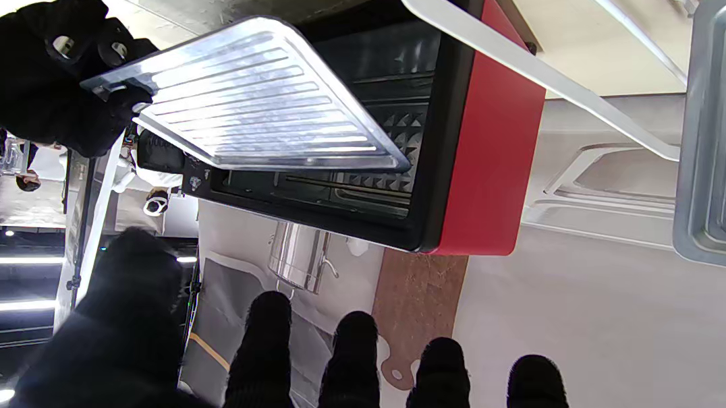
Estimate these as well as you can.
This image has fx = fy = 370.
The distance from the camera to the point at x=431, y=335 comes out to 54.9cm.
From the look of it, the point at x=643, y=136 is 24.8cm from the camera.
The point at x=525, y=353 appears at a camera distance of 47.1cm.
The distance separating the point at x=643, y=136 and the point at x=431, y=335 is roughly 39.6cm.
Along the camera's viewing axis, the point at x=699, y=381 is 36.3cm out.
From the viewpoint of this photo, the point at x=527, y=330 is 47.3cm away.
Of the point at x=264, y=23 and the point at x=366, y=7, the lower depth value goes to the point at x=264, y=23.
